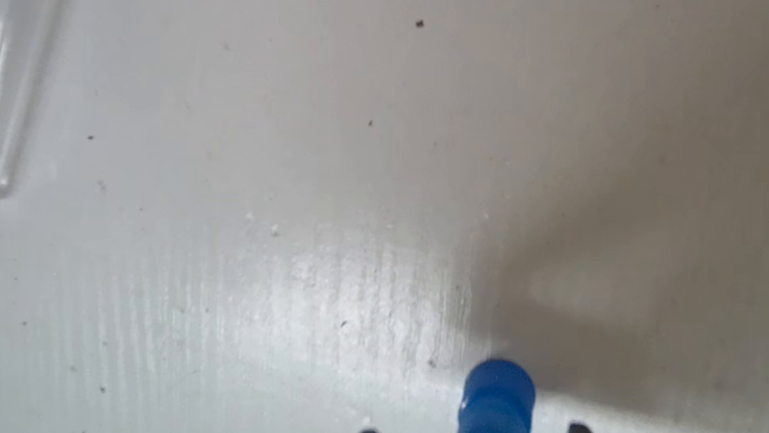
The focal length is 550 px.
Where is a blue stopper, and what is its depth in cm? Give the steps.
Location: (498, 386)
Endpoints: (459, 414), (530, 424)
Apparent size = √((530 − 459)² + (424 − 414)²) = 72 px
Real size ≈ 1.5 cm
Distance = focal length × real size / apparent size = 550 × 1.5 / 72 = 11.5 cm
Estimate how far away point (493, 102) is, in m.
0.12
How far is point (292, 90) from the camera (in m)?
0.12
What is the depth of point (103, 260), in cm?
13.9
